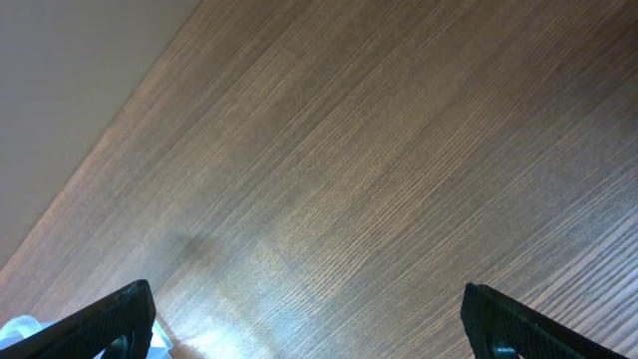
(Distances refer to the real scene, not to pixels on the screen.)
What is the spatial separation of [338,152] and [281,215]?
0.315 feet

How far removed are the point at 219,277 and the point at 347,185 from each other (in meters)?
0.187

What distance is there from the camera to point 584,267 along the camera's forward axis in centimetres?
26.9

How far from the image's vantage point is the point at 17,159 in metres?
0.419

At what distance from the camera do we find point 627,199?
266mm

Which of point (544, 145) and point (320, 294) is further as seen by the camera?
point (320, 294)

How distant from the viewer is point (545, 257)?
27.9 centimetres

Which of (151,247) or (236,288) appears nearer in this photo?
(236,288)

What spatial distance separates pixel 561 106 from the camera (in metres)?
0.291

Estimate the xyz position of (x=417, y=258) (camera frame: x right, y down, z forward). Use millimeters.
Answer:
(98, 78, 314)

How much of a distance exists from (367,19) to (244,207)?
10.18 inches

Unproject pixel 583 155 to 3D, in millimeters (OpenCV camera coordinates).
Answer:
(234, -20, 280)

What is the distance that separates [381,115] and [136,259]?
0.364 meters

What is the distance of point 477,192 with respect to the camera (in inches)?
11.97

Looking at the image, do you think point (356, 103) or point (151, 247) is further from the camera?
point (151, 247)

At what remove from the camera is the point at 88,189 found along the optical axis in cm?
47.3

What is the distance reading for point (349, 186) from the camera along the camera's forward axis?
1.133ft
